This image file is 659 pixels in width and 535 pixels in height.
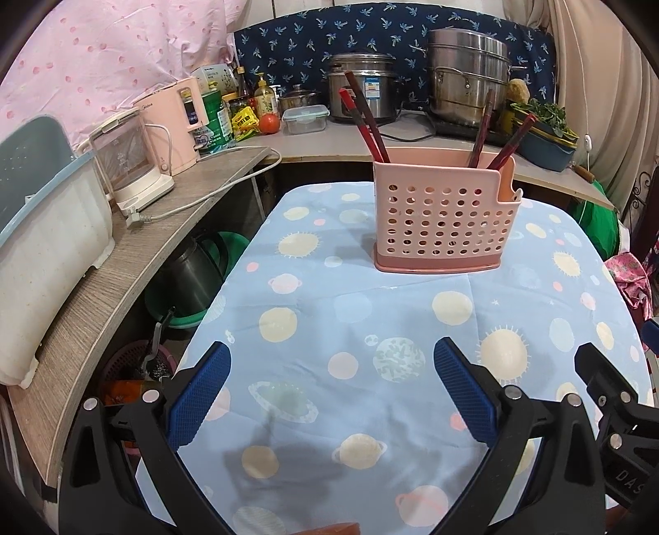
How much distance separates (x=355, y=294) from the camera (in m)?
0.30

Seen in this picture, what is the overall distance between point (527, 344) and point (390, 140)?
593 mm

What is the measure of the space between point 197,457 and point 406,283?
31.1cm

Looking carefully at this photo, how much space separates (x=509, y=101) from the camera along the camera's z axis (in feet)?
1.95

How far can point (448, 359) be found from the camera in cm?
9.5

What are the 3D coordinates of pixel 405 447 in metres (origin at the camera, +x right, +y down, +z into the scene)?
(0.065, 0.156, 0.171)

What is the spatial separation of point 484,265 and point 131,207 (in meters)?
0.63

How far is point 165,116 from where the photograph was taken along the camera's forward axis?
44.4 cm

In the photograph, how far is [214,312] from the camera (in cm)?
30.2

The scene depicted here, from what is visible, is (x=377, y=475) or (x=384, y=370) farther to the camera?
(x=384, y=370)

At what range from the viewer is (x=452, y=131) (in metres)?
0.62

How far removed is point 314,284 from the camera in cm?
32.1

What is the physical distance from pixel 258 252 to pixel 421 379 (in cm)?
28.9

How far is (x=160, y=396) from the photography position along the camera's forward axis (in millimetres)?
62

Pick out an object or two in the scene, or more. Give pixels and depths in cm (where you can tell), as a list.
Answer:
- blue planet-print cloth (370,312): 28.1 cm
- wooden counter (135,255): 30.3 cm
- pink appliance (174,123): 47.2 cm
- white bin (46,230)
- kettle (131,164): 49.5 cm
- pink perforated utensil holder (442,219): 25.9 cm

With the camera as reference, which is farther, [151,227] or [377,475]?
[151,227]

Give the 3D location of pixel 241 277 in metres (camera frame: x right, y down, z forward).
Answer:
(-0.127, 0.015, 0.344)

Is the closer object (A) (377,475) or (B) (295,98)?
(A) (377,475)
